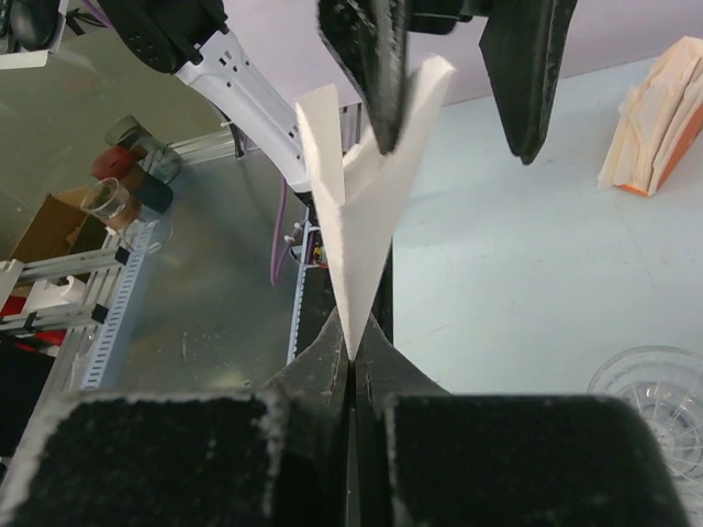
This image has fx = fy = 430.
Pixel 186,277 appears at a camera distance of 75.4 centimeters.
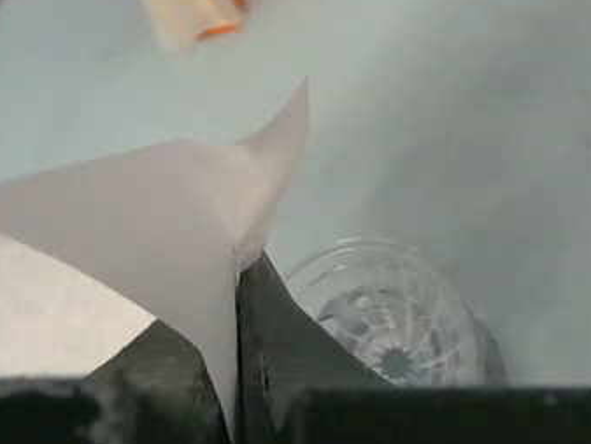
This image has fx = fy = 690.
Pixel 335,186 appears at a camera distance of 53.4 centimeters.
